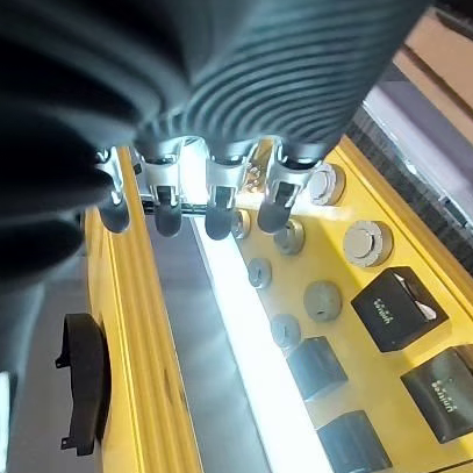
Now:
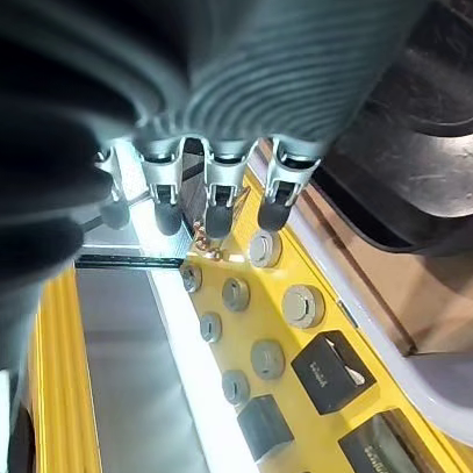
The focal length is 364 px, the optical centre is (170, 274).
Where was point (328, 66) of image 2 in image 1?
on the gripper
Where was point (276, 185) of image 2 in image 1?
on the gripper
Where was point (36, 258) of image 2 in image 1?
on the gripper
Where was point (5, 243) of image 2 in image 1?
on the gripper
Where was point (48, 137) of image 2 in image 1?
on the gripper
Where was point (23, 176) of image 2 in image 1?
on the gripper
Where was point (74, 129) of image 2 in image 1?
on the gripper
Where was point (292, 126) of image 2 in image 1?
on the gripper
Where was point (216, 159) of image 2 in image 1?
on the gripper
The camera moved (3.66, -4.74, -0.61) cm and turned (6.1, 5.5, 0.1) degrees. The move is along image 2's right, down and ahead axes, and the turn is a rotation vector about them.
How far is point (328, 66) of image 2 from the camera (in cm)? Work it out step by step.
Match in image 1: it moves with the camera, so can't triangulate
Estimated depth ~ 7.2 cm
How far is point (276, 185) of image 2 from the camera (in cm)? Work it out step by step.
Match in image 1: it moves with the camera, so can't triangulate
Estimated depth ~ 14.7 cm
